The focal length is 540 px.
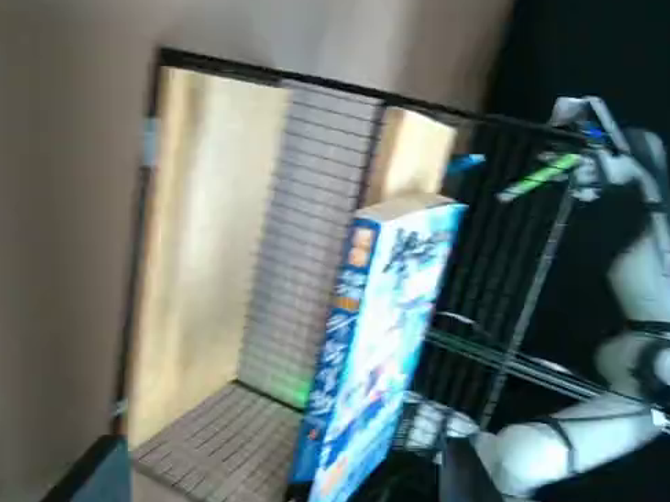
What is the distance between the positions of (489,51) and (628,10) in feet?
1.026

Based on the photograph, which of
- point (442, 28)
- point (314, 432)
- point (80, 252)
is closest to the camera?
point (314, 432)

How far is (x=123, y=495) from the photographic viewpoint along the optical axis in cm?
13.2

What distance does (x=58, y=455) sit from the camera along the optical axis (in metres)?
0.347

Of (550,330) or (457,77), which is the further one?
(550,330)

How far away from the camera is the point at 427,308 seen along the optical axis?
14.28 inches

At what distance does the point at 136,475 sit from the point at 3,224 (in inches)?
10.96

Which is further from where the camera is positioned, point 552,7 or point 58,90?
point 552,7

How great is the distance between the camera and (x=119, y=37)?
29.8 cm

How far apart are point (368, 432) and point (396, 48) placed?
60.2cm

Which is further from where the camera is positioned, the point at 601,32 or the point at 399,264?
the point at 601,32

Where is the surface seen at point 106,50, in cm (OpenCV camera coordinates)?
(-12.6, -11.1, 29.2)

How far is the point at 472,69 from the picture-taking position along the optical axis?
1370 millimetres

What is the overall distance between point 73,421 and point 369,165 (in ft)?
0.864

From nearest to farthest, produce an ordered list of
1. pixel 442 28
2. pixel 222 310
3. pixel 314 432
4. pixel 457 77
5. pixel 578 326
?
1. pixel 314 432
2. pixel 222 310
3. pixel 442 28
4. pixel 457 77
5. pixel 578 326

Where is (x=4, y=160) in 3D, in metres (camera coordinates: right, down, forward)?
(-0.160, -0.044, 0.254)

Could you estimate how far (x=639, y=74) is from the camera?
1.280 m

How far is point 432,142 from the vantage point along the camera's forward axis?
371 mm

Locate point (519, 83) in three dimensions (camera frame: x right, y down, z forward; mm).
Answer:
(465, -424, 1376)

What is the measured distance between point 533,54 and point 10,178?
53.29 inches

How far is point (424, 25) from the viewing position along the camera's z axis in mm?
868

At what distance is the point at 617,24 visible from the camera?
50.44 inches

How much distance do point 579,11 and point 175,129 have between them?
1.280 metres
